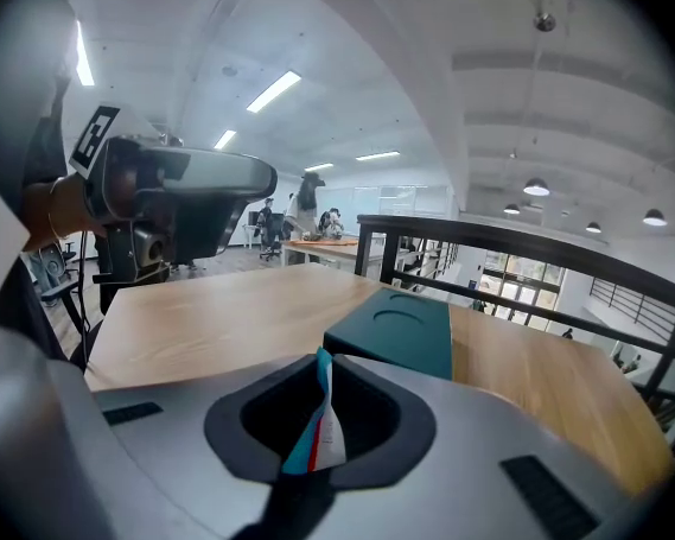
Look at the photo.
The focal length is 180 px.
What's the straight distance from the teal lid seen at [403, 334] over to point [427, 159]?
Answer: about 638.1 centimeters
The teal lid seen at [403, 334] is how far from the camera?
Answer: about 24.6 centimeters
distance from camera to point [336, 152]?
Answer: about 575.7 centimeters
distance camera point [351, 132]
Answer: about 448.1 centimeters
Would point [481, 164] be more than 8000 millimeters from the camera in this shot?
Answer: no
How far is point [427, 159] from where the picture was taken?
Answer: about 479.4 centimeters
